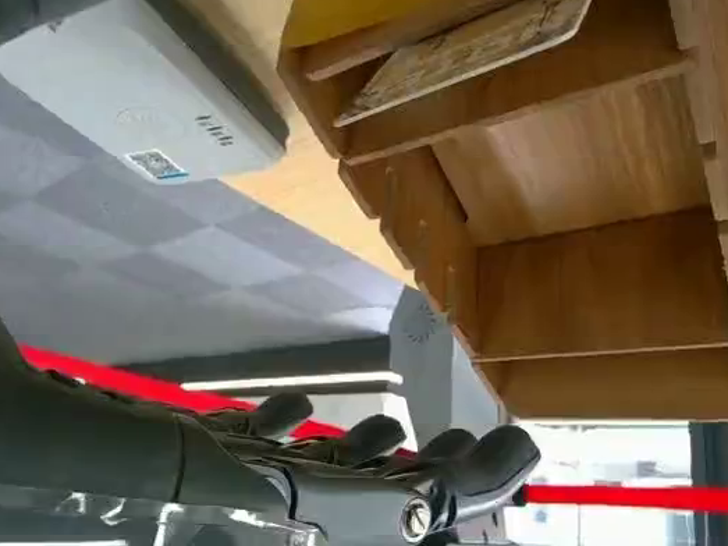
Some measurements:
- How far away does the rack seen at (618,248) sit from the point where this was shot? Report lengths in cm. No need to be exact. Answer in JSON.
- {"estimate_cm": 23}
